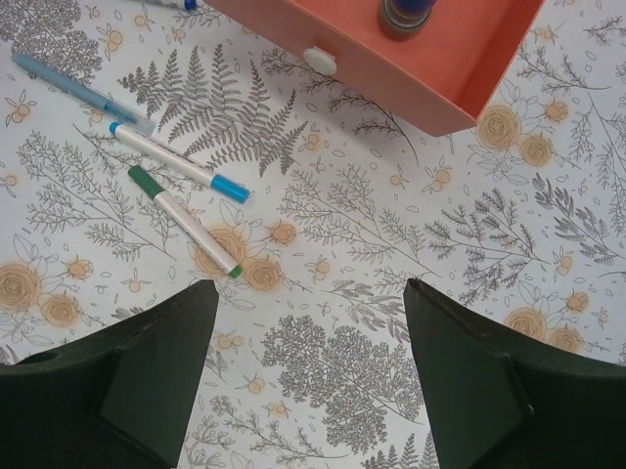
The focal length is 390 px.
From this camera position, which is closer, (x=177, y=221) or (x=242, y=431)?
(x=177, y=221)

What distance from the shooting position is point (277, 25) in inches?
8.78

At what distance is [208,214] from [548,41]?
1.091 feet

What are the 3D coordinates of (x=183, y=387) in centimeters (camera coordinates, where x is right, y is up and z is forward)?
(-3.8, -4.4, 11.3)

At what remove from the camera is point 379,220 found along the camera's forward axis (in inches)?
13.10

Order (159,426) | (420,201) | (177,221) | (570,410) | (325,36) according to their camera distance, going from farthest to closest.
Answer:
(420,201) → (177,221) → (325,36) → (159,426) → (570,410)

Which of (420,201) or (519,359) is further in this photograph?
(420,201)

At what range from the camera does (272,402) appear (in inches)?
13.17

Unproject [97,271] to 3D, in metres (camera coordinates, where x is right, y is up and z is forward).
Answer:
(-0.181, -0.027, 0.320)

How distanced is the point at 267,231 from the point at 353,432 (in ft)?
0.638

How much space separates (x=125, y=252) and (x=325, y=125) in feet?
0.654

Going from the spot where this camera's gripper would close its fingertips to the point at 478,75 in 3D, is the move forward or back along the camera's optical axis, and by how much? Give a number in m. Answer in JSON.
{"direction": "forward", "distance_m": 0.088}

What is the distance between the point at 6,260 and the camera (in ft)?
1.033

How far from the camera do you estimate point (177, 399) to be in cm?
10.9

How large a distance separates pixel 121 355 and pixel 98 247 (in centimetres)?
28.0

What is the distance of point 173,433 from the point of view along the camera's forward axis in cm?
10.6

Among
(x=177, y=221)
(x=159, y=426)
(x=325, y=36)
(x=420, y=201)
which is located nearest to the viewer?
(x=159, y=426)

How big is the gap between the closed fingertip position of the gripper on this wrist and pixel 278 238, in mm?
182

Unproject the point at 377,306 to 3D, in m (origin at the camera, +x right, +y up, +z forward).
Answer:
(0.056, -0.059, 0.336)

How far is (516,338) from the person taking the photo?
0.088 metres

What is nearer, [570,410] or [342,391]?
[570,410]

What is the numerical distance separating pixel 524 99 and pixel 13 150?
436 mm

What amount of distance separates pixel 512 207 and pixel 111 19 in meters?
0.375

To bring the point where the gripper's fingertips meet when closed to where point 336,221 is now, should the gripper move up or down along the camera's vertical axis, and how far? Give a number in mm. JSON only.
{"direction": "up", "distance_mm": 34}

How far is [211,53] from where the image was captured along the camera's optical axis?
1.042ft

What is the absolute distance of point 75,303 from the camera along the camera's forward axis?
320 millimetres

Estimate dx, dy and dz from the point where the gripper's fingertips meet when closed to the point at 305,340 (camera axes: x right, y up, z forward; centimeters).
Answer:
(-0.5, -6.9, 18.5)
